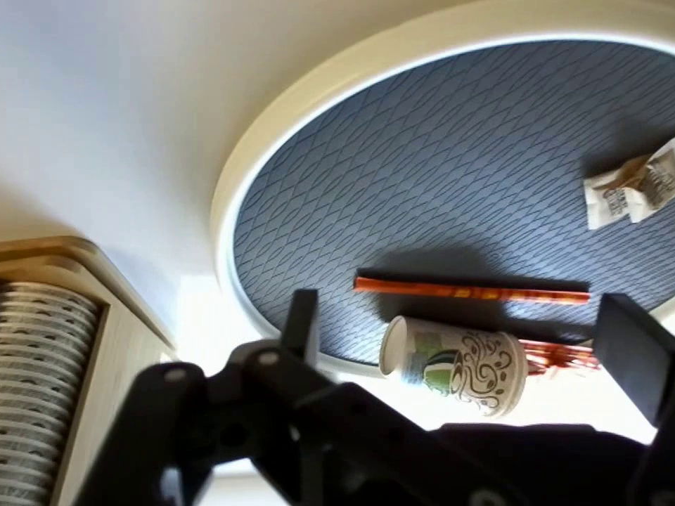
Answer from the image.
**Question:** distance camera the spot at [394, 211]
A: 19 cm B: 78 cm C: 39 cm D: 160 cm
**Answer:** C: 39 cm

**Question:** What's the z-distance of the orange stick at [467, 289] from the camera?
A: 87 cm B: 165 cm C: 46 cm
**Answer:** C: 46 cm

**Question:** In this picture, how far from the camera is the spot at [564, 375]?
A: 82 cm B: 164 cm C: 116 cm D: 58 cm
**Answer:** D: 58 cm

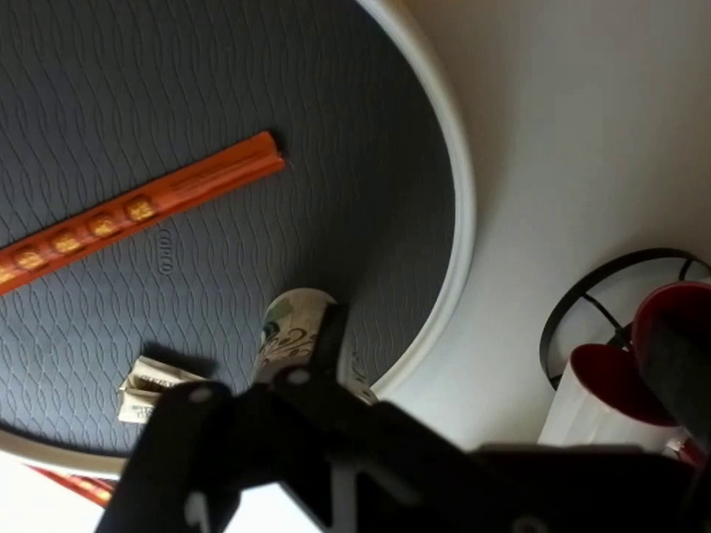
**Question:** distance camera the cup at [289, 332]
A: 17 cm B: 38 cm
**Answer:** B: 38 cm

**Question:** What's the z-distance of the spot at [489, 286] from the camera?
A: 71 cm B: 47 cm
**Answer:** B: 47 cm

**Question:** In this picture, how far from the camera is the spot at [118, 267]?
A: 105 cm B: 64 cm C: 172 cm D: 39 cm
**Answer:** D: 39 cm

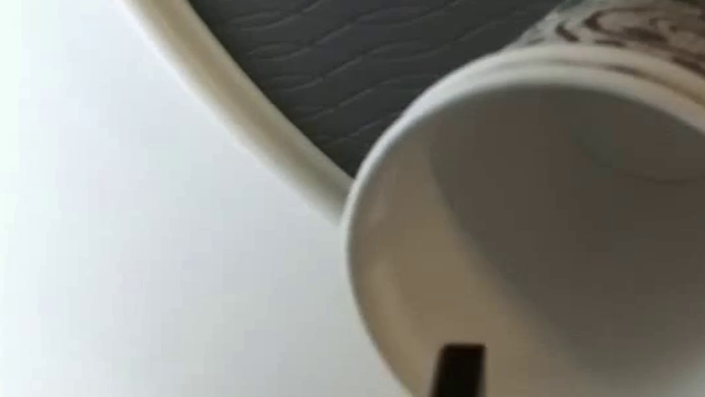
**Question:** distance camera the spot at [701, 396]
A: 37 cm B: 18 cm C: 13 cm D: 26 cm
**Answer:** B: 18 cm

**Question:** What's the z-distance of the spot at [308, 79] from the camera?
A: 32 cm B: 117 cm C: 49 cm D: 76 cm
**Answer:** A: 32 cm

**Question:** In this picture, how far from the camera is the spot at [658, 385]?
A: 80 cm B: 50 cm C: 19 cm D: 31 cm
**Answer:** C: 19 cm

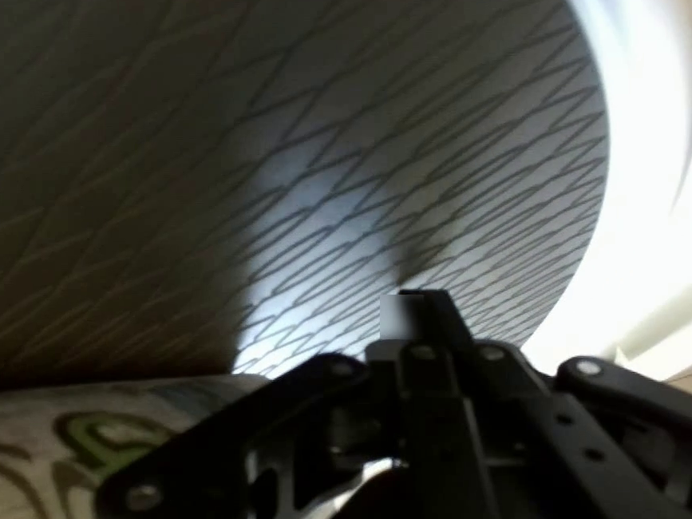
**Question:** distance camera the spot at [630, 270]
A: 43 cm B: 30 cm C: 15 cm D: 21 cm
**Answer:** B: 30 cm

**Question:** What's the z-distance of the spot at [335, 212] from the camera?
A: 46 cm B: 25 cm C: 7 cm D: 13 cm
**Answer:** D: 13 cm

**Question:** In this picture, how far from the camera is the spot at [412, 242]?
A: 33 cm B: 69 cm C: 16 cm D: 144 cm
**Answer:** C: 16 cm

